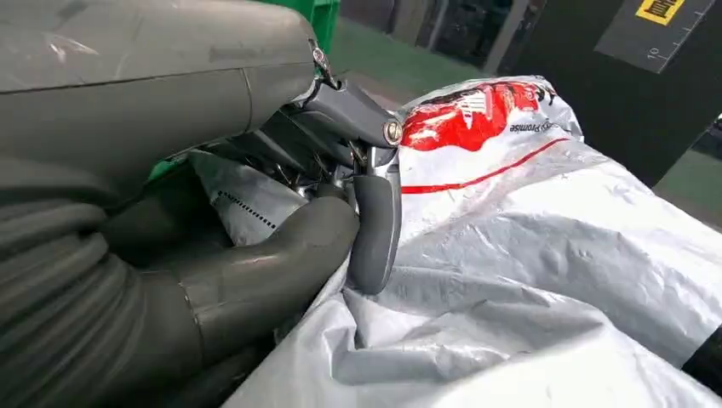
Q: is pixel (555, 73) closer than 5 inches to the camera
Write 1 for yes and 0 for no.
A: 0
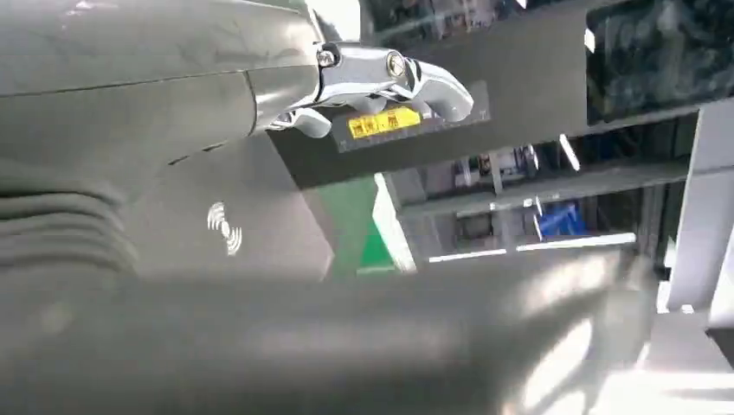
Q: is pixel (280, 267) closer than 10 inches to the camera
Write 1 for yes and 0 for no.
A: 0
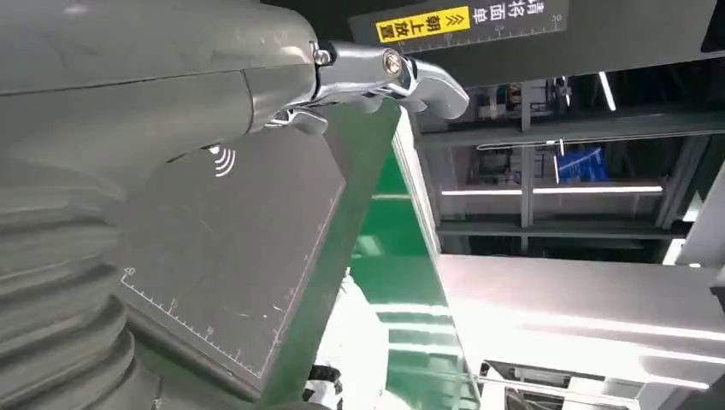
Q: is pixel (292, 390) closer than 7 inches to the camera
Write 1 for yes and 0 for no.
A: 0
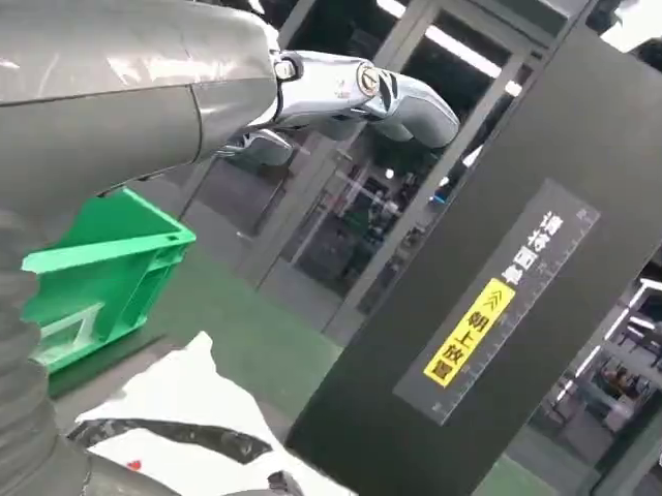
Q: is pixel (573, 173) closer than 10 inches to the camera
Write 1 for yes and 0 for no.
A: 0
